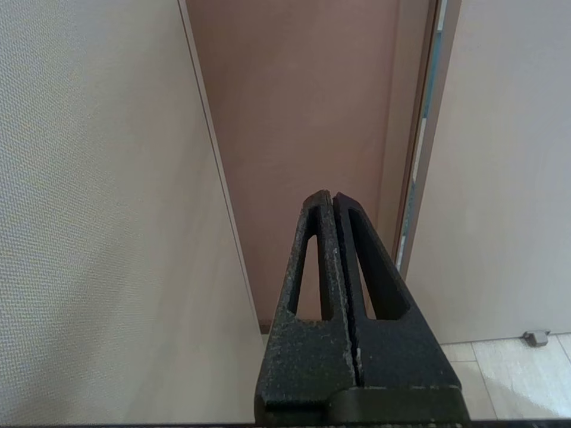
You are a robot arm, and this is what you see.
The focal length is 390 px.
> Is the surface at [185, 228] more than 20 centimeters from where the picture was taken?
Yes.
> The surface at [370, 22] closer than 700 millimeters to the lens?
Yes.
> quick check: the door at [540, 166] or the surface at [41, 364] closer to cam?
The surface at [41, 364] is closer.
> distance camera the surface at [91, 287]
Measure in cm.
21.7 centimeters or so.
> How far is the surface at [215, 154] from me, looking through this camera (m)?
Close to 0.499 meters.
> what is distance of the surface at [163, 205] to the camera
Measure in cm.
It's about 32.2 centimeters away.
